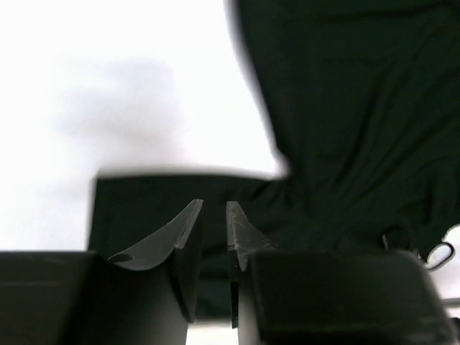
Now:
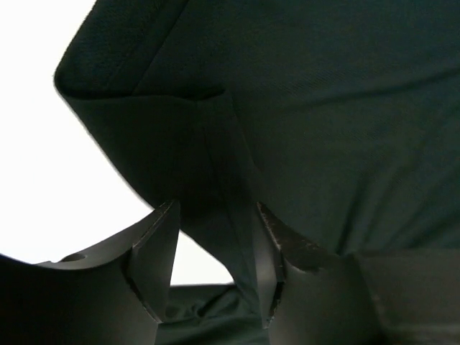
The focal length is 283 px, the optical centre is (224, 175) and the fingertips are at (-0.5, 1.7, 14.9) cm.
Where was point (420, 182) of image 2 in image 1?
[410, 94]
